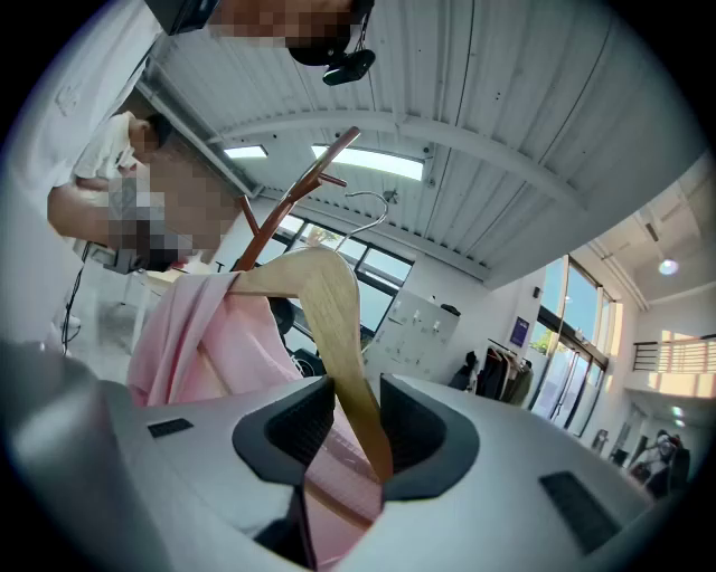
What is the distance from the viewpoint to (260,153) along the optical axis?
1.953 metres

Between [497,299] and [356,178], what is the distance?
3.142 m

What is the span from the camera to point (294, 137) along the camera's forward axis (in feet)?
6.084

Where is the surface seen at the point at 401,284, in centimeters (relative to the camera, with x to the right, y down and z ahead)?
(85.6, -9.5, 323.0)

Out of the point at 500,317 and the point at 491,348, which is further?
the point at 500,317

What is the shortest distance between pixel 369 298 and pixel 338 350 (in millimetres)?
3252

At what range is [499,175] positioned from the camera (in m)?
1.120

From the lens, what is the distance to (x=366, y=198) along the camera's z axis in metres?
2.598

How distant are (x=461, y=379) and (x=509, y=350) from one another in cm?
101.9

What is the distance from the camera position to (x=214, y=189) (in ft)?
10.290

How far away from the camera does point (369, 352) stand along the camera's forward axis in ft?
7.477

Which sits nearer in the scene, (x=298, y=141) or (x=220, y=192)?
(x=298, y=141)

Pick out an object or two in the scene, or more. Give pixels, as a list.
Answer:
- thin wire hook (384,201)

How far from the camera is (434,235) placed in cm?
261.0

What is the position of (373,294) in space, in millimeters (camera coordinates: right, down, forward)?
(317, 104, 3331)

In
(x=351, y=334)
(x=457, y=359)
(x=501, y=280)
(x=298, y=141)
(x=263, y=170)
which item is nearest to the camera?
(x=351, y=334)

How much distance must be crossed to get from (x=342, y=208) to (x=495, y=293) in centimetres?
336.3

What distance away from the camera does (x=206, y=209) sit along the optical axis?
3206mm
